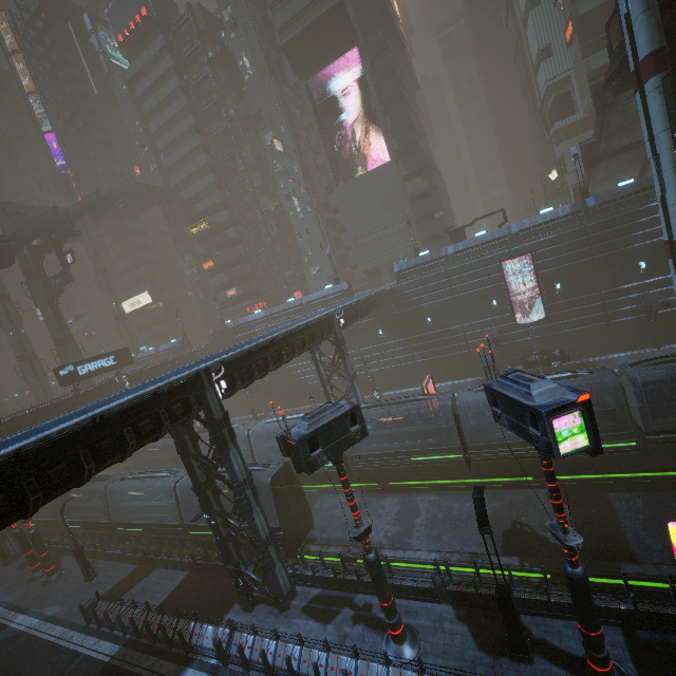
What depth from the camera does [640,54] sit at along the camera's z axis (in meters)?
16.6

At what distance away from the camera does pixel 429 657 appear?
12.0 metres

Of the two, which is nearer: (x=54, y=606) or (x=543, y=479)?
(x=543, y=479)

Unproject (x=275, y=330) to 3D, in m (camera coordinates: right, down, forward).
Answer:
(-4.35, -0.55, 23.41)

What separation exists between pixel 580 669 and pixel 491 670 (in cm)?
259

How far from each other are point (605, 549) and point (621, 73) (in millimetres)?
27917

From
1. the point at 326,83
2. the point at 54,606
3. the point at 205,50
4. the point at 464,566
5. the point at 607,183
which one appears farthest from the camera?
the point at 326,83

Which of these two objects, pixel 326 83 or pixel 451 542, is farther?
pixel 326 83

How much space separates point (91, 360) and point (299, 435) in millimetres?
35218

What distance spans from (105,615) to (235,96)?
2530 inches

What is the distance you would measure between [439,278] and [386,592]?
2890 centimetres

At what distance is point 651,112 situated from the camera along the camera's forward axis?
1697 cm

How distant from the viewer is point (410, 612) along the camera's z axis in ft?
45.2

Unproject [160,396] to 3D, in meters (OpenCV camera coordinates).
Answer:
(-6.35, 2.09, 12.05)

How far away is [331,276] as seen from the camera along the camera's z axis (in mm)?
55406

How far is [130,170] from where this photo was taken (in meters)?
70.6

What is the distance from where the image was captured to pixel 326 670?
12.2 meters

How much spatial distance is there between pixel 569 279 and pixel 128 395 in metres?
35.0

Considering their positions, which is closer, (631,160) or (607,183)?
(631,160)

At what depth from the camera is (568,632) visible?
37.3ft

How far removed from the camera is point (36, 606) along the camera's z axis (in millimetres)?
22203

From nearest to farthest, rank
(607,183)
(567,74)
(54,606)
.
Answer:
(54,606) → (607,183) → (567,74)

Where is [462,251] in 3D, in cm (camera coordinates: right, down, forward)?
(1254, -870, 3416)
